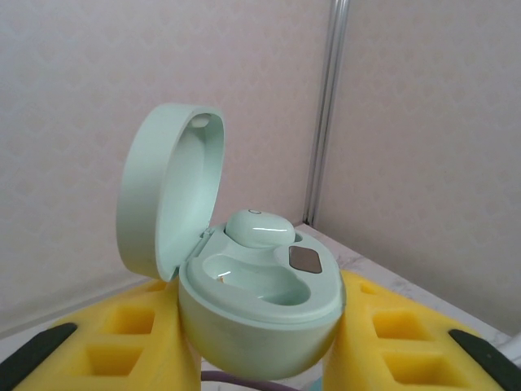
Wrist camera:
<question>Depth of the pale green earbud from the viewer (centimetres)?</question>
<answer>9.1</answer>
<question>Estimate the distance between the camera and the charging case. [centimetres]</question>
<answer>5.9</answer>
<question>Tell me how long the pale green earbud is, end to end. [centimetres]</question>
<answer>2.0</answer>
